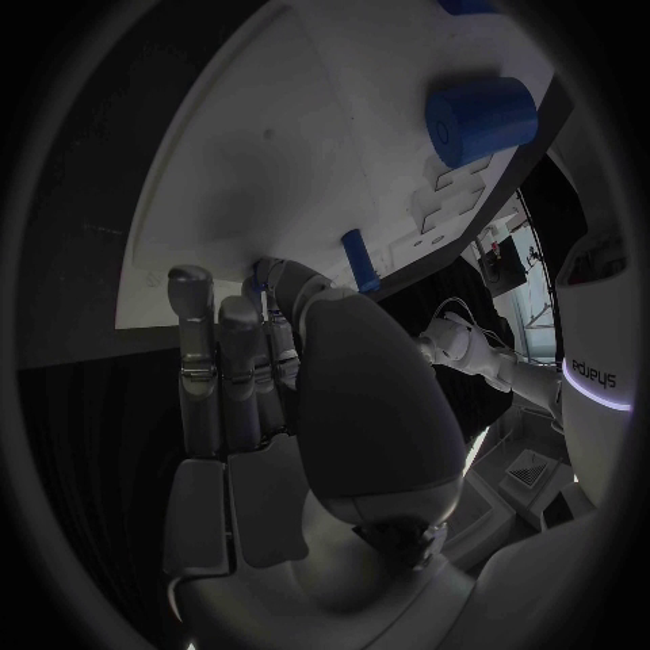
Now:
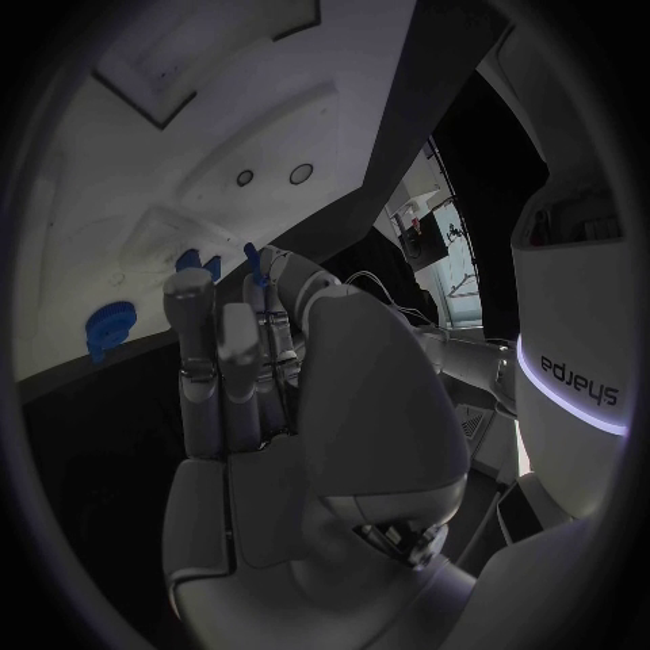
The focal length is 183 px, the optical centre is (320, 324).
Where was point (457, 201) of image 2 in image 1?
[532, 223]
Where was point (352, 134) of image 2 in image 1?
[464, 219]
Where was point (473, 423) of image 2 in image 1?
[537, 470]
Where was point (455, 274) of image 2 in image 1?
[535, 303]
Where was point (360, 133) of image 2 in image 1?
[468, 217]
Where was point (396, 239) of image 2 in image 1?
[476, 262]
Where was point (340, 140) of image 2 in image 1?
[458, 223]
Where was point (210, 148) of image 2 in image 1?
[414, 231]
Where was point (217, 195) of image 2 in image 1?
[402, 248]
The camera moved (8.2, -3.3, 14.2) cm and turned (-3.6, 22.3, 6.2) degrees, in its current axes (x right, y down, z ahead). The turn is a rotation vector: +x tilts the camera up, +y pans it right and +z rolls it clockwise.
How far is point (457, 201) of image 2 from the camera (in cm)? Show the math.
Match in image 1: (532, 223)
Lens distortion: too large to triangulate
Depth ≈ 89.8 cm
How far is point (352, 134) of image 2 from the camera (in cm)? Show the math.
Match in image 1: (464, 219)
Lens distortion: too large to triangulate
Depth ≈ 11.7 cm
